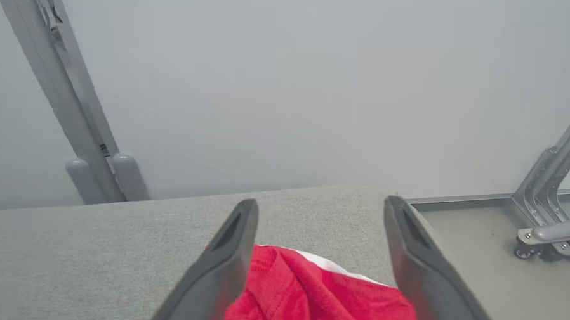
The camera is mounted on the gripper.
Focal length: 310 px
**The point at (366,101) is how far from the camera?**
About 0.602 metres from the camera.

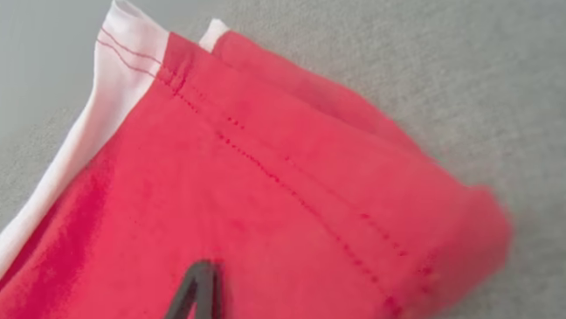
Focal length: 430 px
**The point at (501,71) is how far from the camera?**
About 0.116 metres from the camera.

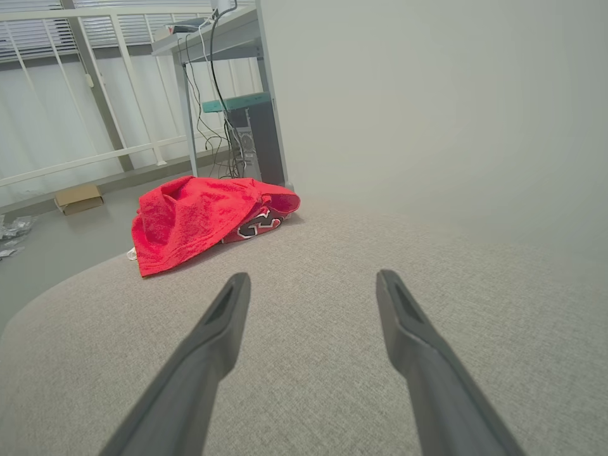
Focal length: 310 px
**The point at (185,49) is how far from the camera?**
About 1.320 metres from the camera.

